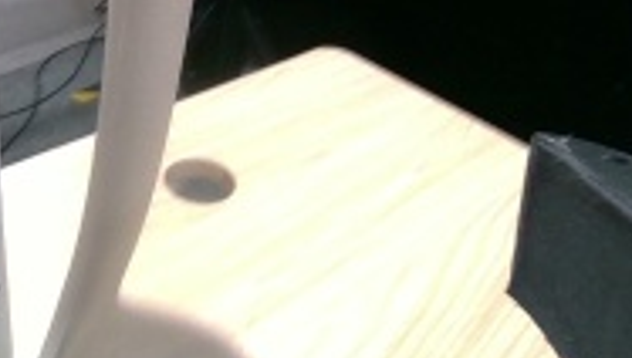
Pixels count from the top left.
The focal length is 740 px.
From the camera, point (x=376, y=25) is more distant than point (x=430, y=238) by 38 inches.
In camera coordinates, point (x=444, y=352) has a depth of 17 inches.
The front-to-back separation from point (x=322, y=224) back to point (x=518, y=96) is 34 inches.
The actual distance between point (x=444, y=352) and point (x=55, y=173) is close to 11 inches.
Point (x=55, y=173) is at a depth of 19 inches.
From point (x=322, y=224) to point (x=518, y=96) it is 37 inches.
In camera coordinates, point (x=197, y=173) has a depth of 20 inches.
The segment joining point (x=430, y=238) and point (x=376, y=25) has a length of 40 inches.
